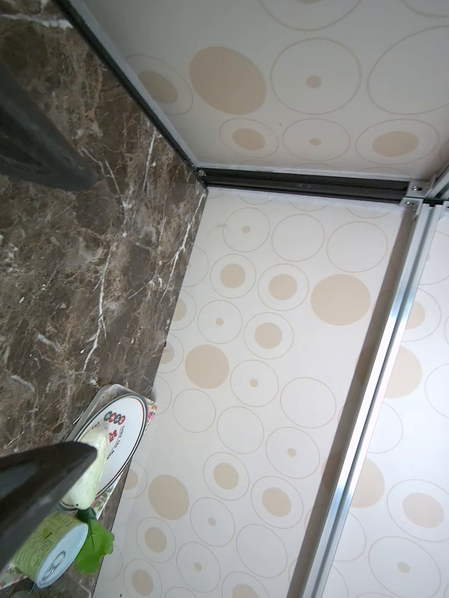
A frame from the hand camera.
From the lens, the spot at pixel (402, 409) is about 18.1 inches away.
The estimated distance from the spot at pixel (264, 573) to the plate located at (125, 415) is 17.3 inches.
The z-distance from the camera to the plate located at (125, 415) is 19.3 inches.
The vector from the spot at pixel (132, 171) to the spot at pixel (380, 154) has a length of 14.9 inches.
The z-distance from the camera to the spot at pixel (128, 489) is 24.2 inches.
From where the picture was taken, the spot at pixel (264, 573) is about 19.7 inches away.
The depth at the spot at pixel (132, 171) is 15.1 inches.
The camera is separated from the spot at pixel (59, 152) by 3.0 inches.
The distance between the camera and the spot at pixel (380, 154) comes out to 17.2 inches.
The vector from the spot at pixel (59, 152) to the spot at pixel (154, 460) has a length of 27.8 inches.
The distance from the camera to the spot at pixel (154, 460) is 23.9 inches.
